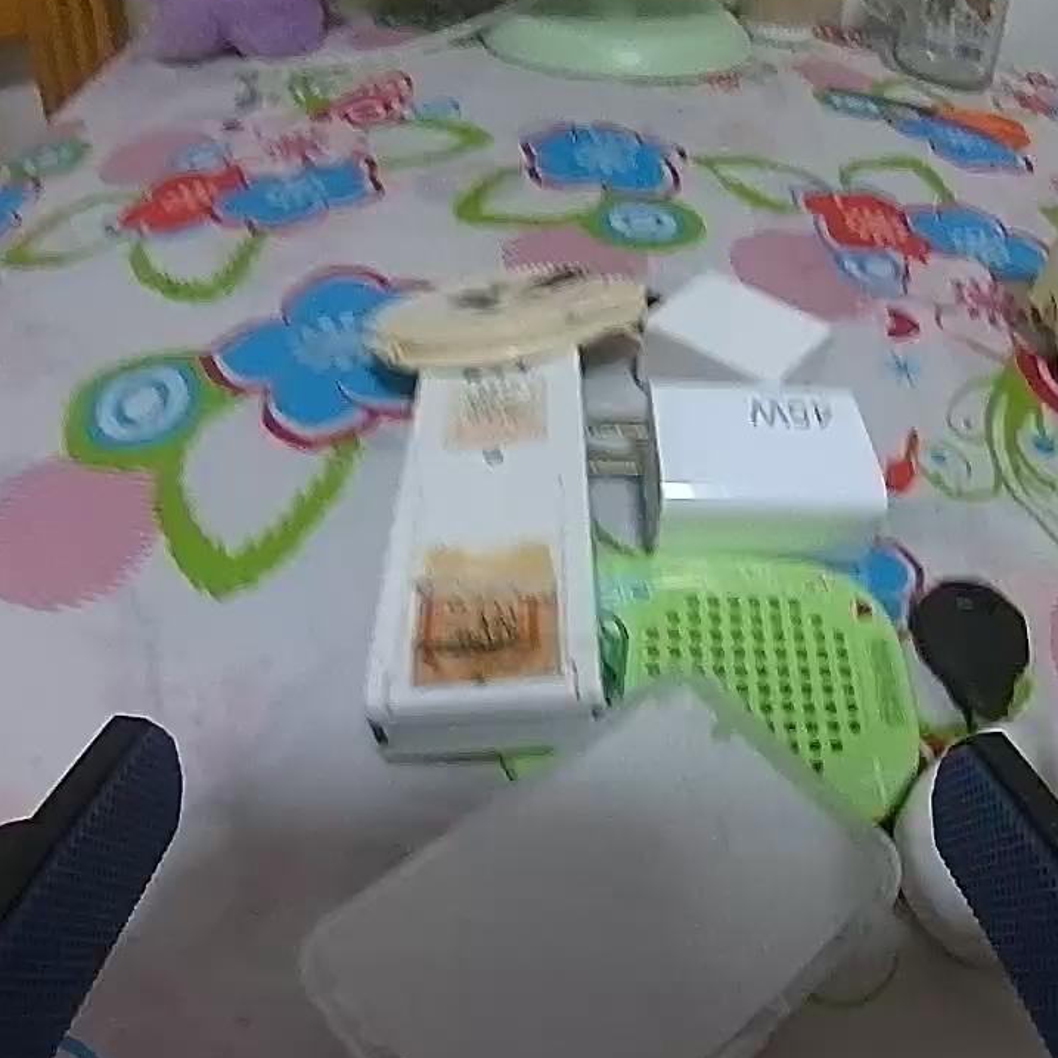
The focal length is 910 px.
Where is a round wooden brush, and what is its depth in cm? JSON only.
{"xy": [505, 316], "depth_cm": 25.2}
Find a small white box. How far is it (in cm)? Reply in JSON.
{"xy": [734, 328], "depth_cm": 25.5}
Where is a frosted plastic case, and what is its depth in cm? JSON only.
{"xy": [601, 925], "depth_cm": 12.3}
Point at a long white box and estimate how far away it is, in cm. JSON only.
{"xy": [490, 549], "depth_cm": 18.4}
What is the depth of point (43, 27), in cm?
52.9
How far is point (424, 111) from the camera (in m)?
0.438
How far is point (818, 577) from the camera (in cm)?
20.7
